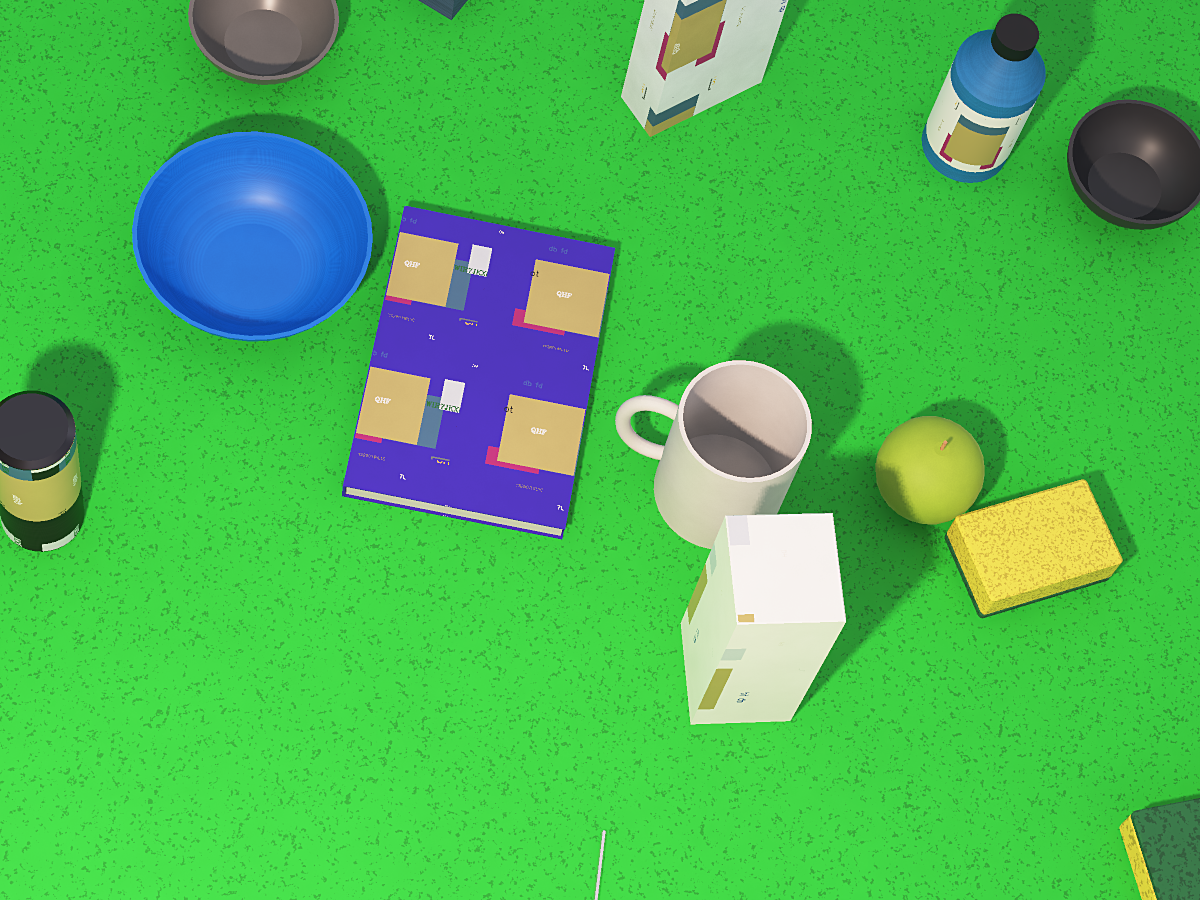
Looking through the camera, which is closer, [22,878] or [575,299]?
[22,878]

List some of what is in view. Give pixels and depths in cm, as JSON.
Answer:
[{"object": "bottle", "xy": [985, 101], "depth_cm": 187.5}, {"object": "book", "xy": [480, 373], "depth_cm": 183.4}]

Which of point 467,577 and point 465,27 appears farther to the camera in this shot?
point 465,27

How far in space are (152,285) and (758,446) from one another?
41.6 centimetres

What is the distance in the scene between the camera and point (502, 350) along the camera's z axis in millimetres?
1843

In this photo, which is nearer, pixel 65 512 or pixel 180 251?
pixel 65 512

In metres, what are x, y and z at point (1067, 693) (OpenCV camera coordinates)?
(0.308, 0.160, 1.807)

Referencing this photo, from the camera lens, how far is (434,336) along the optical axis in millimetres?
1841

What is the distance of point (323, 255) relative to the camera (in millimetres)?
1865

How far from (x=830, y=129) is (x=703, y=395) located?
287 millimetres

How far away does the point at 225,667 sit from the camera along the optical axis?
1.74 metres

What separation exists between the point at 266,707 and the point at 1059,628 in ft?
1.73

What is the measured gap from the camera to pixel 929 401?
1887mm

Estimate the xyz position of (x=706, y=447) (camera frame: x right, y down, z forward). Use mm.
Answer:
(72, -2, 1846)

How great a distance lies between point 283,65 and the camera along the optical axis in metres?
1.93

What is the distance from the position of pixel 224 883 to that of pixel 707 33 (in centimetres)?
65.0

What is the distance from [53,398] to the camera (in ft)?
5.45

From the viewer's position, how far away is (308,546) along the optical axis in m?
1.78
